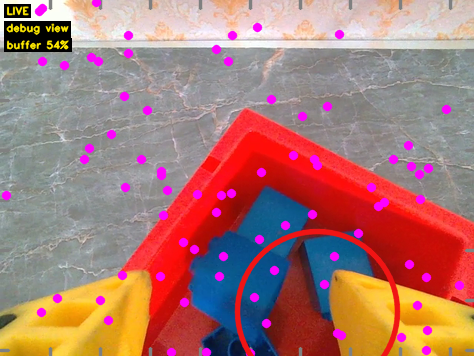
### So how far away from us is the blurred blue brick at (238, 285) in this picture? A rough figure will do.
roughly 5 inches

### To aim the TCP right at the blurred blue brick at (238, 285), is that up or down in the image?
down

